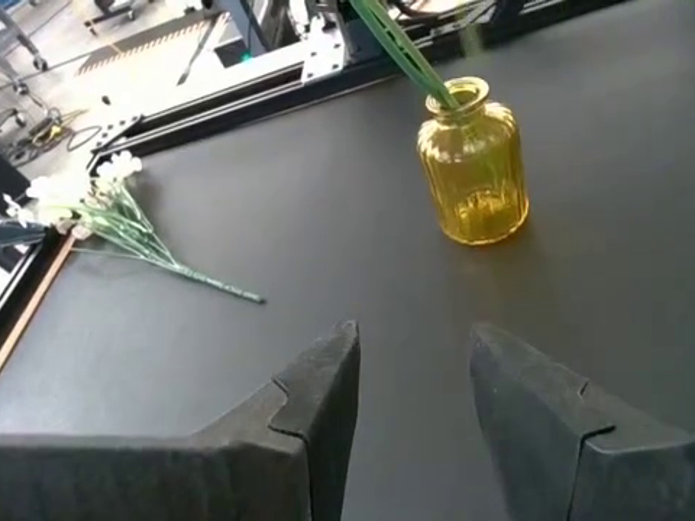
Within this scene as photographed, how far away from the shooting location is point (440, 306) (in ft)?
0.95

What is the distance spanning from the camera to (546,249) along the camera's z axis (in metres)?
0.29

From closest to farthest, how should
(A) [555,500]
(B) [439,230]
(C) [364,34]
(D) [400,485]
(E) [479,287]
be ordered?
1. (A) [555,500]
2. (D) [400,485]
3. (E) [479,287]
4. (B) [439,230]
5. (C) [364,34]

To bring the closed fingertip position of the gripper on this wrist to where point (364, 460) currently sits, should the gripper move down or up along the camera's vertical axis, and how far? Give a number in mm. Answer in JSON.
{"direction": "down", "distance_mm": 86}

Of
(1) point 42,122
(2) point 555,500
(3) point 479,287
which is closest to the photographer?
(2) point 555,500

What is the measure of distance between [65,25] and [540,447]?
642.5 cm

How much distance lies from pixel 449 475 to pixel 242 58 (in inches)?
83.22

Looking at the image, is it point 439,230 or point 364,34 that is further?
point 364,34

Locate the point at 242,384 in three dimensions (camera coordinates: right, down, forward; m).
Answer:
(-0.068, 0.081, 0.311)

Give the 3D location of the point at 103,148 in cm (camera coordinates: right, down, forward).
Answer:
(-31.4, -14.5, 62.5)

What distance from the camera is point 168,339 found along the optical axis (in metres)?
0.37

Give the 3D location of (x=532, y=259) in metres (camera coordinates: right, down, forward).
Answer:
(0.116, 0.000, 0.287)

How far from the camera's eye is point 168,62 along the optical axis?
12.351 ft

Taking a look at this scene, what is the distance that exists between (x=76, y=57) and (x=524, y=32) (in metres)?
5.32

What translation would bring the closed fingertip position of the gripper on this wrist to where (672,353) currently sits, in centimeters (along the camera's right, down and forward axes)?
(14.3, 2.6, 11.1)

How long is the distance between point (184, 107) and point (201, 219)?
0.23 meters

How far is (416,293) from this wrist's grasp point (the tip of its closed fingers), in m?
0.20

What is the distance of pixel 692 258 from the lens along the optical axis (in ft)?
0.81

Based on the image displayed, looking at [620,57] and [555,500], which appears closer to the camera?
[555,500]

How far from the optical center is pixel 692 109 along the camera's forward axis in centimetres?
31.7

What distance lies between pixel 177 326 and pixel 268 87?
0.34 m

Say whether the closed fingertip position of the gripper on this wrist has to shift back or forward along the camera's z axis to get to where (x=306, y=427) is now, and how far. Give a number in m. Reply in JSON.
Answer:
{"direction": "back", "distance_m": 0.047}

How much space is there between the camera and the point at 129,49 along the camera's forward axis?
4393mm

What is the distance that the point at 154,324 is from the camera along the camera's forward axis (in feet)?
1.26

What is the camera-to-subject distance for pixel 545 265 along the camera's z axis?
280mm

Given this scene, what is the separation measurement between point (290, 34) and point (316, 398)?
2164 millimetres

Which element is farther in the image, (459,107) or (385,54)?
(385,54)
